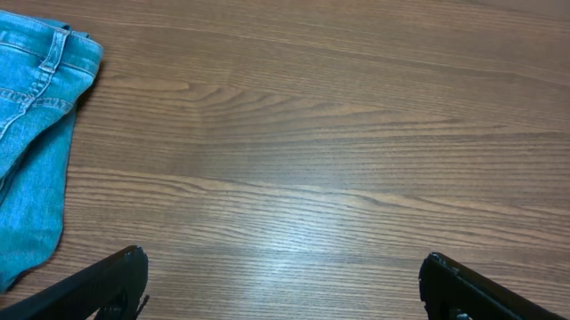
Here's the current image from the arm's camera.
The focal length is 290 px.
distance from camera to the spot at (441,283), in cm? approx. 8.4 centimeters
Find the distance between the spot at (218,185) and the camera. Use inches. approx. 12.4 inches
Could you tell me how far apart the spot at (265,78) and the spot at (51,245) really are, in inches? approx. 11.4 inches
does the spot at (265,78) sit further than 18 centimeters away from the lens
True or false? true
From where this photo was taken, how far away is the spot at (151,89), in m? approx. 0.348 meters
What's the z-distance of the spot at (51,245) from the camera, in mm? approx. 259 millimeters
